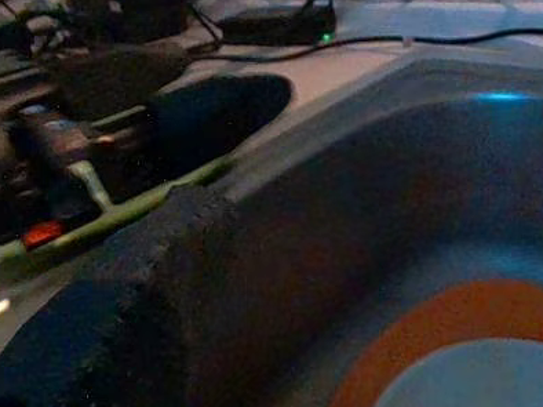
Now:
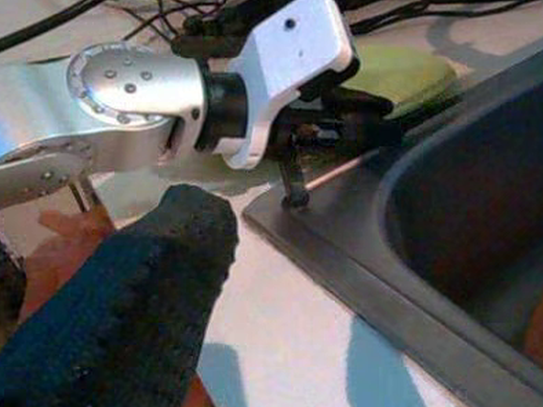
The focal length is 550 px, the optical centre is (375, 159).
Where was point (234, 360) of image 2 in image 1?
out of view
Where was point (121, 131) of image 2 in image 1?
out of view
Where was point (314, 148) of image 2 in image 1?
moved
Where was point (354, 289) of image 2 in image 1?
out of view
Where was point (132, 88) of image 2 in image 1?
out of view
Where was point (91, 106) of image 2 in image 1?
out of view
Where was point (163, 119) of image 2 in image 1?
out of view
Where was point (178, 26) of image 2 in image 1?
out of view
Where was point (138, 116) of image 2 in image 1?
out of view
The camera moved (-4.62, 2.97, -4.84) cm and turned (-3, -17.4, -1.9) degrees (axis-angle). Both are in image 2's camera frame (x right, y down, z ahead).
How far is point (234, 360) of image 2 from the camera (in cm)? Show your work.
Same point in image 1: out of view, so can't triangulate
Depth by eye ~ 24.3 cm
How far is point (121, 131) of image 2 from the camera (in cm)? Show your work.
Same point in image 1: out of view, so can't triangulate
Depth by eye ~ 26.3 cm
